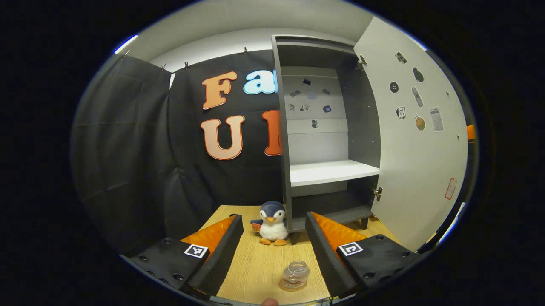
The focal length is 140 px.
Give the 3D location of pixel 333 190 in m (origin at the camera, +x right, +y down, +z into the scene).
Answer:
(0.329, 0.227, 0.700)

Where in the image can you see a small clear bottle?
(294, 275)

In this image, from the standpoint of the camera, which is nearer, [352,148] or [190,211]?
[352,148]

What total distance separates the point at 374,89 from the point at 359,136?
0.27 metres

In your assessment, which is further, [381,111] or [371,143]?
[371,143]

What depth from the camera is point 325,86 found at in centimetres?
65.1

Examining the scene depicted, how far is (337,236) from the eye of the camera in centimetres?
8.6

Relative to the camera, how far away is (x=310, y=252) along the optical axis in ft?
1.33

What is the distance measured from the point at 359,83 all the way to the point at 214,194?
1184 mm

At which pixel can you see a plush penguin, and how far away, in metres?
[272, 223], 0.492 metres

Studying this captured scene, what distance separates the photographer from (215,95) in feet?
2.78

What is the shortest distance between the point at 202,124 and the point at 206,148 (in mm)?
192

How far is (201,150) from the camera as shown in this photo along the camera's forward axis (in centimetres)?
89.4

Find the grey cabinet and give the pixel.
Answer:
(286, 168)

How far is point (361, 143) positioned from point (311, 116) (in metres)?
0.29

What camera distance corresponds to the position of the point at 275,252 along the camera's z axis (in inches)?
16.87

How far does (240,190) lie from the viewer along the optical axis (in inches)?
35.96

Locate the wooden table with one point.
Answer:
(256, 268)

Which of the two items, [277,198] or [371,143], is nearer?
[371,143]

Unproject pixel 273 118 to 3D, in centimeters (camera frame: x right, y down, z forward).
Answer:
(-0.5, -26.1, 84.6)

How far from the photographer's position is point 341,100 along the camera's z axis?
2.150ft
